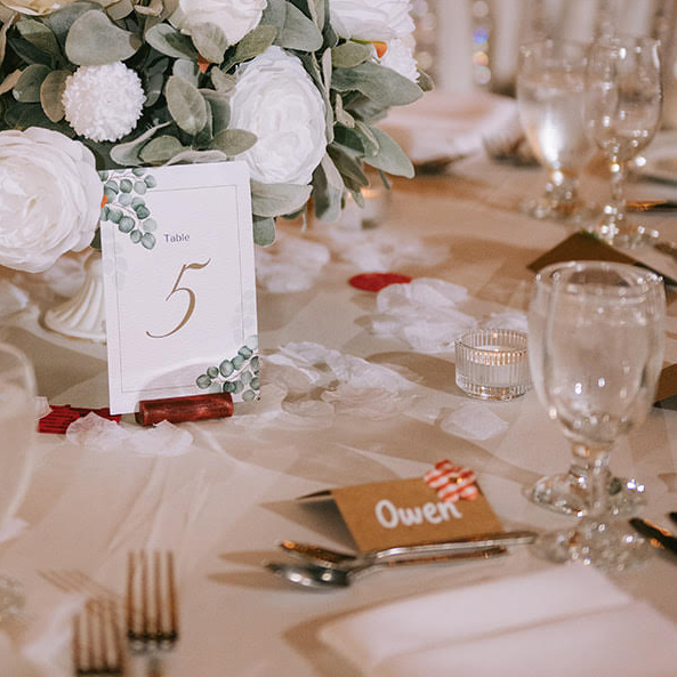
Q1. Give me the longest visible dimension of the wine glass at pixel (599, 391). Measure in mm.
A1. 162 mm, roughly.

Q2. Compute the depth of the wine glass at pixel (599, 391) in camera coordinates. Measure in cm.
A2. Looks like 141.4 cm.

